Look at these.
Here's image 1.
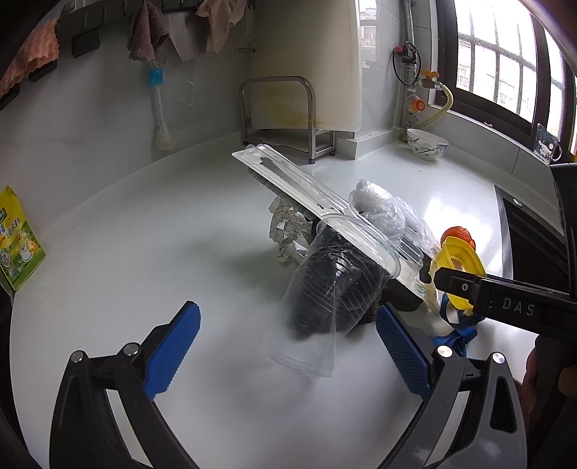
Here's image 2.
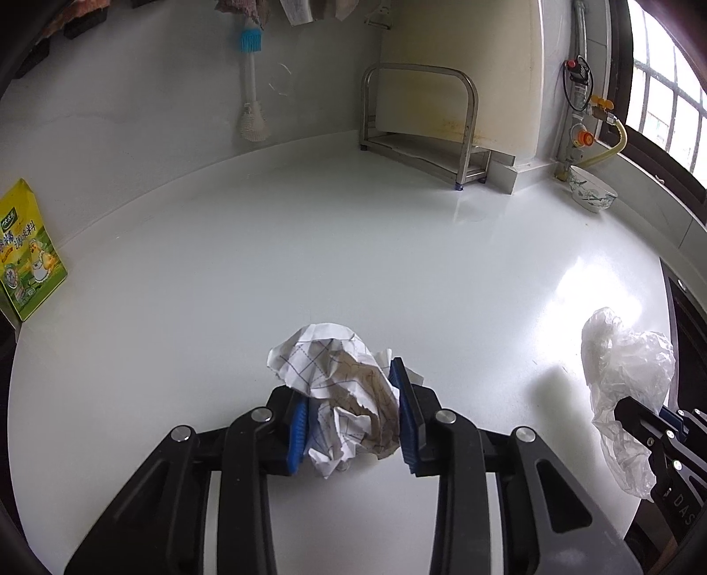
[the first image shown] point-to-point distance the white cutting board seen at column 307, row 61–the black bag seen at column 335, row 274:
38cm
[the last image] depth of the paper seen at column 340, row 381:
9cm
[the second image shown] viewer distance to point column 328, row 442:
8cm
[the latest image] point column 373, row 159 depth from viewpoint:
40cm
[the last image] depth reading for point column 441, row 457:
6cm
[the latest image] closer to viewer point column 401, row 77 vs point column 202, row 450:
point column 202, row 450
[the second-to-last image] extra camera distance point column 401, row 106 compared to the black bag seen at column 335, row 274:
37cm
